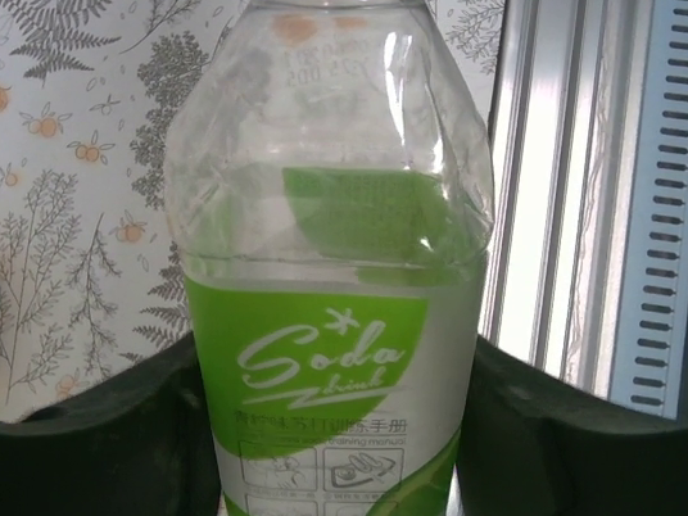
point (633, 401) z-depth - 12.0 inches
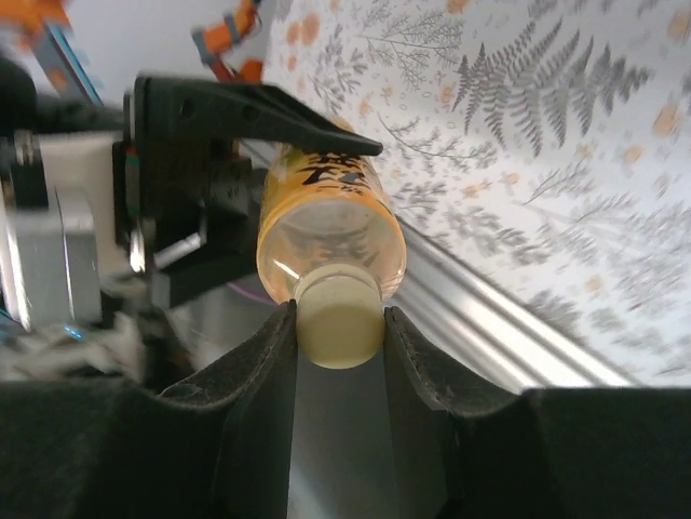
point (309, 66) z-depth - 22.2 inches
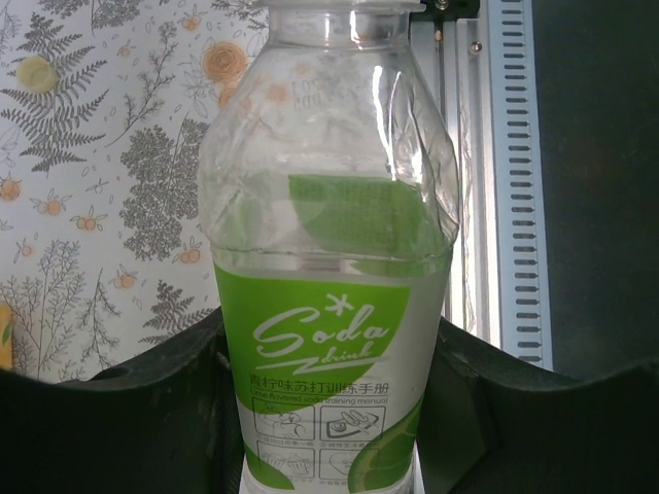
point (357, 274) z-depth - 3.0 inches
